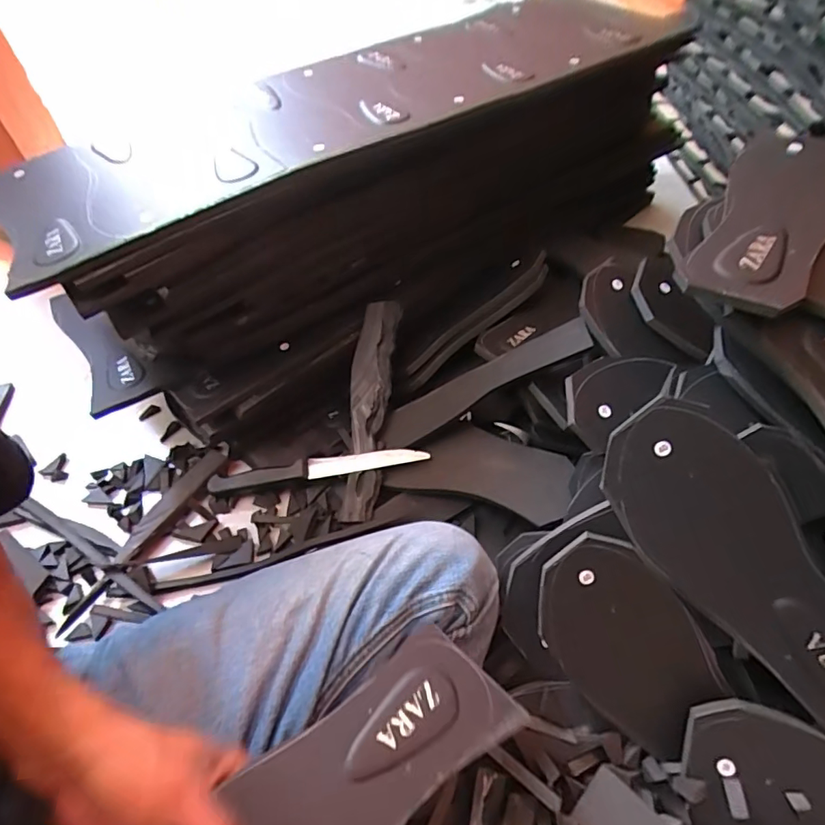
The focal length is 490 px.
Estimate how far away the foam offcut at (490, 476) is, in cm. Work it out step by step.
Opposite edges: (386, 471), (564, 517)
Actual size ≈ 19.4 cm
Size in pixels = √((564 − 386)² + (517 − 471)²) = 184 px
Distance from the camera = focal length × actual size / size in pixels = 490 × 19.4 / 184 = 51.7 cm
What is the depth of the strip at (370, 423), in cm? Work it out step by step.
Opposite edges: (381, 301), (354, 524)
Actual size ≈ 26.2 cm
Size in pixels = √((381 − 354)² + (524 − 301)²) = 225 px
Distance from the camera = focal length × actual size / size in pixels = 490 × 26.2 / 225 = 57.1 cm
